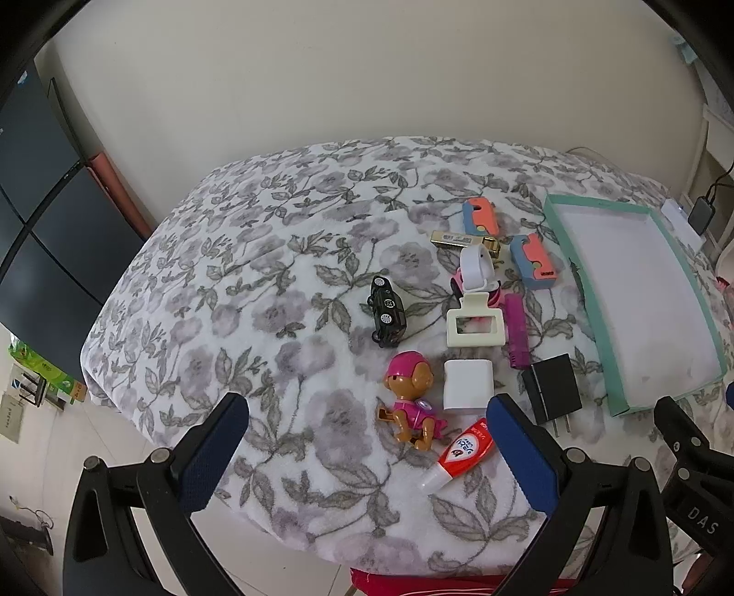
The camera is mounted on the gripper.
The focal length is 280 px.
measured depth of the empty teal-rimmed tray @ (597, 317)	21.3 cm
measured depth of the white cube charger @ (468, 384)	21.2 cm
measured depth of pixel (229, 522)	19.9 cm
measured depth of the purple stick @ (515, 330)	24.3 cm
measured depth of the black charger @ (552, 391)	18.7 cm
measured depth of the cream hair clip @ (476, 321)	24.3 cm
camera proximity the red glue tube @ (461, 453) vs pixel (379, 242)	the red glue tube @ (461, 453)
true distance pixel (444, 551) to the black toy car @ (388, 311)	22.1 cm
